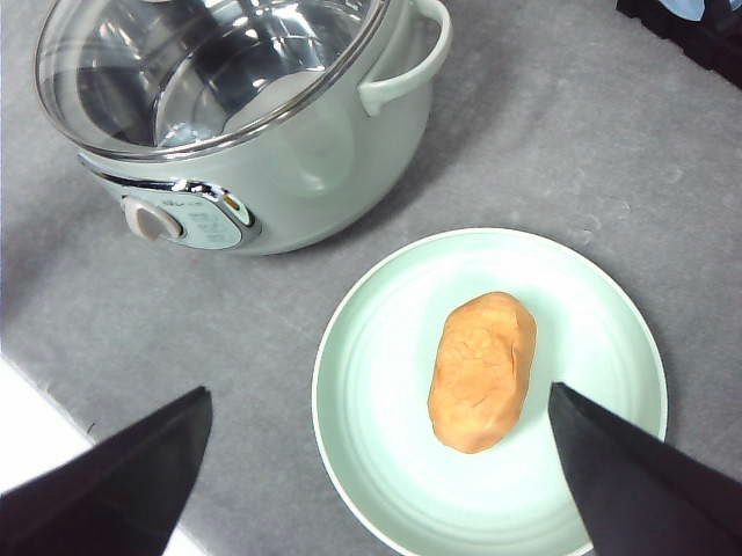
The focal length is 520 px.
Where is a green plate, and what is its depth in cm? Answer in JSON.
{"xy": [431, 498], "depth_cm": 30.6}
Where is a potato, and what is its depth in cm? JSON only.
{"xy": [488, 341], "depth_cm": 27.7}
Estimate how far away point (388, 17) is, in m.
0.294
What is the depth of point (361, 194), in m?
0.349
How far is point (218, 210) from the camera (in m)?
0.312
